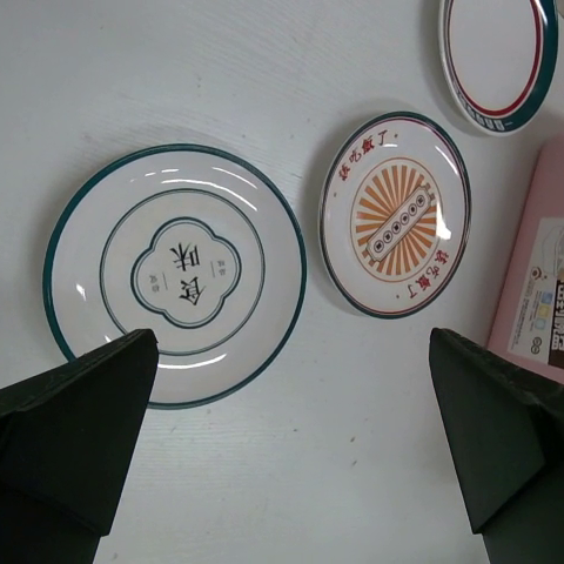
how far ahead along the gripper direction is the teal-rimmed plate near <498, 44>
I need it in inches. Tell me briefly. Still 15.2 inches.
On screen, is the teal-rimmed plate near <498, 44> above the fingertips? Yes.
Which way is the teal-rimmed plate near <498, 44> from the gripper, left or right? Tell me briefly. Easy: right.
